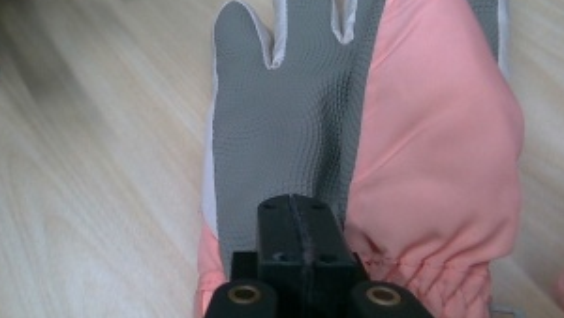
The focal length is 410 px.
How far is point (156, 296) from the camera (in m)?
0.15
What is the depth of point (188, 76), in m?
0.19
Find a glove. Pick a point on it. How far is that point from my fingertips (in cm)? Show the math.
Where the fingertips would meet: pixel (281, 221), depth ≈ 11.2 cm
Glove: pixel (365, 119), depth ≈ 9.5 cm
Ahead = object depth - fingertip depth = 9.5 - 11.2 = -1.7 cm
Right of the fingertips ≈ 1.8 cm
Down from the fingertips ≈ -2.5 cm
Total distance = √(ahead² + right² + down²) = √((-1.7)² + 1.8² + (-2.5)²) = 3.5 cm
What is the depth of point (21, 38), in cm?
22.1
